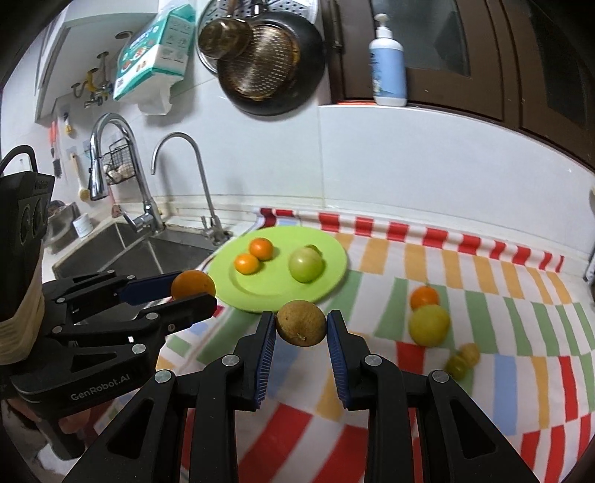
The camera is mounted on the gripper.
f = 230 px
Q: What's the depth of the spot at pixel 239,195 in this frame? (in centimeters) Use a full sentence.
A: Looking through the camera, the spot at pixel 239,195 is about 52.7 centimeters away.
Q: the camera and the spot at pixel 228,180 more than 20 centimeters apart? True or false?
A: True
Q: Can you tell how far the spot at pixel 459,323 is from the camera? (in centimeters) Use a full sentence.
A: Seen from the camera, the spot at pixel 459,323 lies at a depth of 23.7 centimeters.
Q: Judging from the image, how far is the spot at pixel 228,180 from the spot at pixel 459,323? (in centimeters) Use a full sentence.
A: The real-world distance between the spot at pixel 228,180 and the spot at pixel 459,323 is approximately 54.1 centimeters.
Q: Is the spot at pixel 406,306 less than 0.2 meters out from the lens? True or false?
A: False
